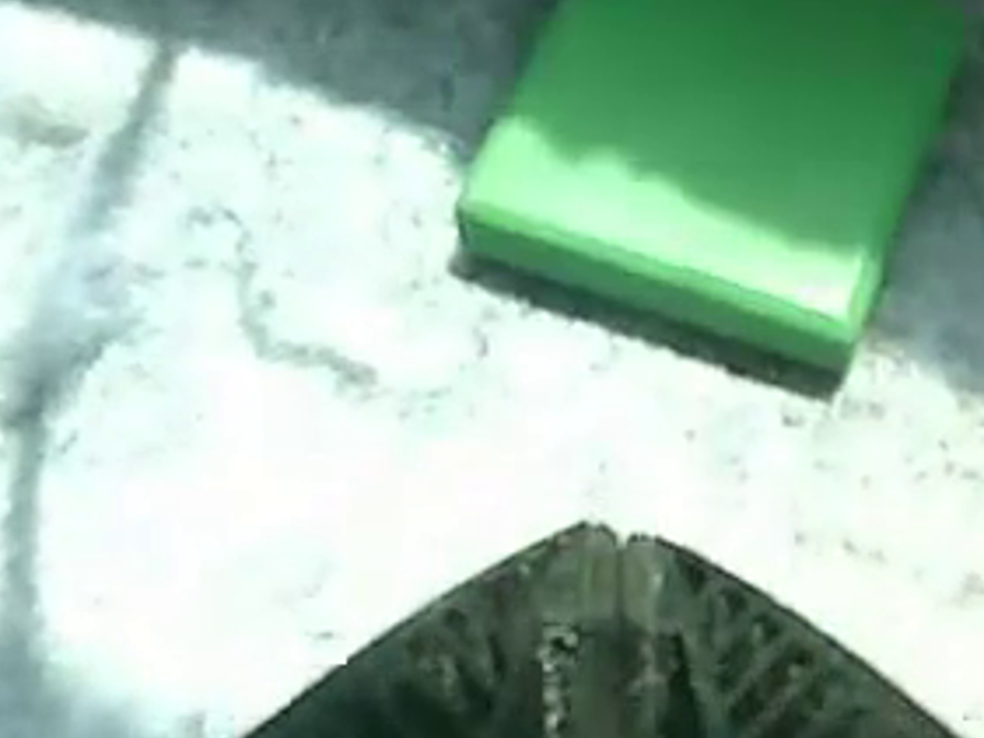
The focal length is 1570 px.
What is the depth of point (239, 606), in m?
0.123
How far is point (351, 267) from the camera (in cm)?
13.7
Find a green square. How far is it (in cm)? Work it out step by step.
Position in the image: (702, 159)
Endpoints: (529, 68), (909, 192)
Apparent size = √((909 − 529)² + (192 − 68)²) = 400 px
Actual size ≈ 3.5 cm
Distance = focal length × actual size / apparent size = 1570 × 3.5 / 400 = 13.7 cm
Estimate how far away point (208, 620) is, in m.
0.123
